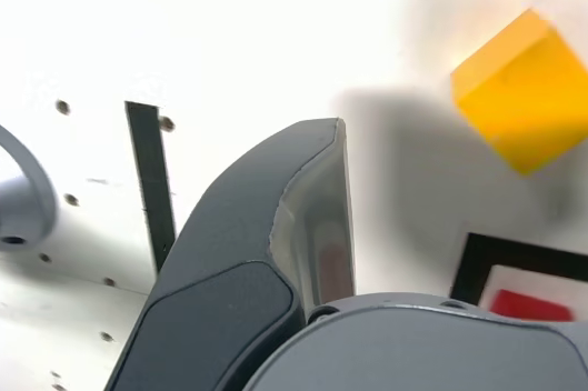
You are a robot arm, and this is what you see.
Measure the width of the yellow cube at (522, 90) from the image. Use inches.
Roughly 1.5 in.
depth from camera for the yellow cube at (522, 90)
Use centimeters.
Around 14.6 cm.
